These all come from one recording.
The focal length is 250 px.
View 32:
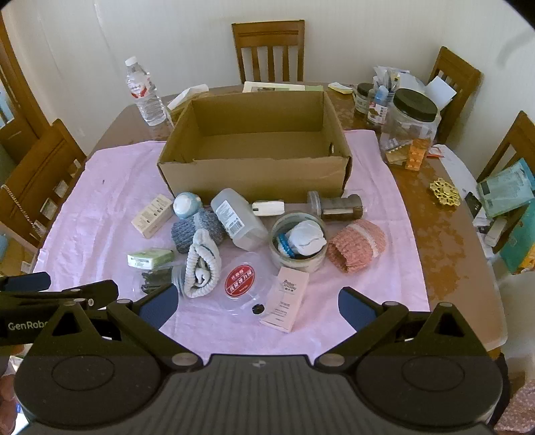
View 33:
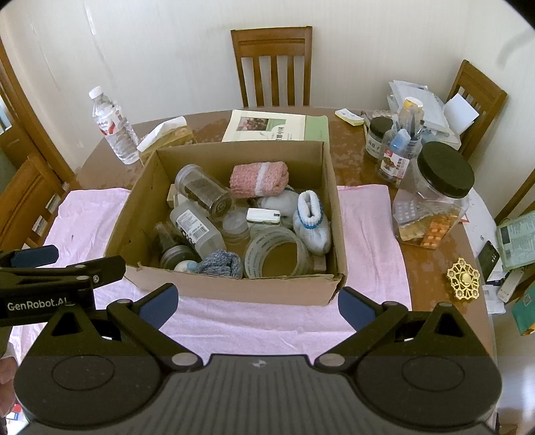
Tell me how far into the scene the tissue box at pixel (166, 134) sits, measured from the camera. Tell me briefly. 19.8 inches from the camera.
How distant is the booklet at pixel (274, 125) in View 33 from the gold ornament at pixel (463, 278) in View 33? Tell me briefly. Just about 19.3 inches.
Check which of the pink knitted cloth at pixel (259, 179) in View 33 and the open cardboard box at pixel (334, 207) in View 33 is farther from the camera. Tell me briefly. My answer is the pink knitted cloth.
